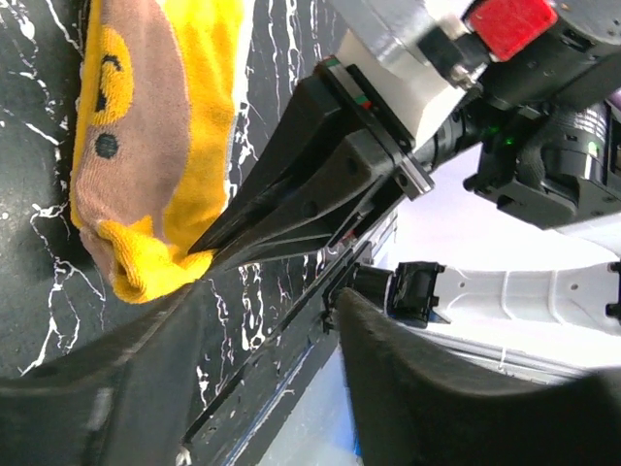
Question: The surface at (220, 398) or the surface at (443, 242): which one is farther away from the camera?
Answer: The surface at (443, 242).

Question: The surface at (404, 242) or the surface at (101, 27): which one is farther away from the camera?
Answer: The surface at (404, 242).

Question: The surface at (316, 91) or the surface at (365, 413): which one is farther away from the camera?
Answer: The surface at (316, 91).

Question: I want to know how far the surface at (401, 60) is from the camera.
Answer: ~14.8cm.

